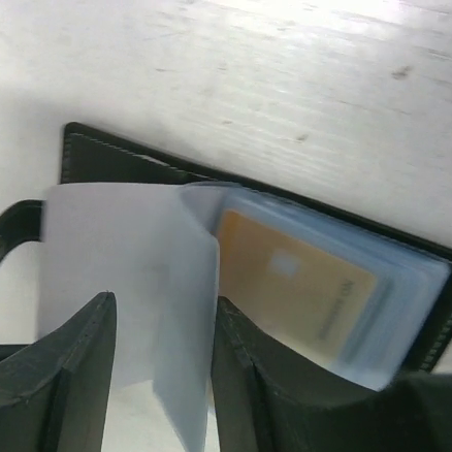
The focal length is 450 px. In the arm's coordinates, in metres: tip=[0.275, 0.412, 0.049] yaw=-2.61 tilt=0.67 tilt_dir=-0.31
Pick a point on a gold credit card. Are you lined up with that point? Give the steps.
Gold credit card: at (298, 289)
Going straight down, the gripper lands at: (181, 282)
Offset right in the picture: about 0.040 m
Offset up in the picture: about 0.003 m
Picture right, in the arm's axes = (cos(yaw), sin(yaw)) = (cos(-2.61), sin(-2.61)) = (-0.862, -0.507)
Picture up, in the arm's axes = (-sin(yaw), cos(yaw)) = (0.507, -0.862)
Move = offset right * picture right + offset up * picture up = 0.040 * (-0.862, -0.507) + 0.003 * (0.507, -0.862) = (-0.033, -0.023) m
Goal = tip + move = (0.275, 0.412) + (-0.033, -0.023) = (0.242, 0.389) m
Distance to move = sqrt((-0.033)^2 + (-0.023)^2) = 0.040 m
Lined up (within 0.02 m)? 0.040 >= 0.02, so no
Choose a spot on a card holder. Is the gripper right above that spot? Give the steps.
Card holder: at (103, 159)
Going straight down, the gripper lands at: (181, 282)
Offset right in the picture: about -0.045 m
Offset up in the picture: about 0.037 m
Picture right, in the arm's axes = (cos(yaw), sin(yaw)) = (cos(-2.61), sin(-2.61)) = (-0.862, -0.507)
Picture up, in the arm's axes = (-sin(yaw), cos(yaw)) = (0.507, -0.862)
Move = offset right * picture right + offset up * picture up = -0.045 * (-0.862, -0.507) + 0.037 * (0.507, -0.862) = (0.058, -0.009) m
Goal = tip + move = (0.275, 0.412) + (0.058, -0.009) = (0.333, 0.403) m
Distance to move = sqrt(0.058^2 + (-0.009)^2) = 0.059 m
Lined up (within 0.02 m)? 0.059 >= 0.02, so no
